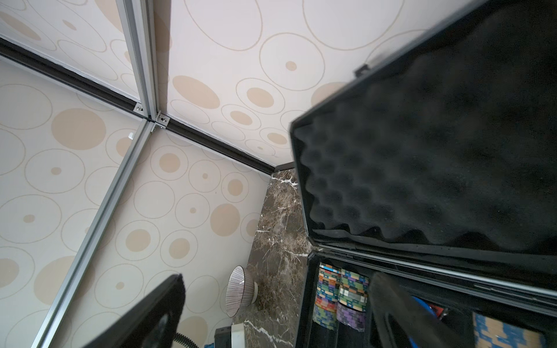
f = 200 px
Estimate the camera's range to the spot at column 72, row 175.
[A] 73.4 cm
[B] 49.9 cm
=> B
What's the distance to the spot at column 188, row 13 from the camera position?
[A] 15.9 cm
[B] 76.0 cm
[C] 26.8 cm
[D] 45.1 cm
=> C
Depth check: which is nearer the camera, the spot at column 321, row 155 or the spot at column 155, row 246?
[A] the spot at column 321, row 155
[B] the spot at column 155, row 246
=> A
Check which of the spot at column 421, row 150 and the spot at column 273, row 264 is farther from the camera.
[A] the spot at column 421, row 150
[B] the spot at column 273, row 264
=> B
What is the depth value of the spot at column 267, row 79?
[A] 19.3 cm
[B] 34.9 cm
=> B
